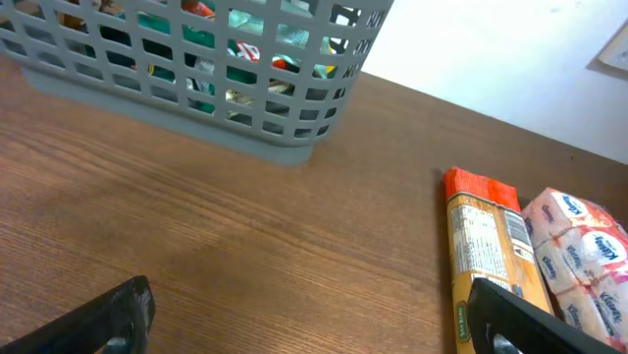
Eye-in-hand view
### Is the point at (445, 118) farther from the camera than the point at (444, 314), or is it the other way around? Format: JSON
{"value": "point at (445, 118)"}

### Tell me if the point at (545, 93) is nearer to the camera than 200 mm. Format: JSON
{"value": false}

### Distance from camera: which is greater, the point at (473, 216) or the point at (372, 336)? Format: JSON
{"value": "point at (473, 216)"}

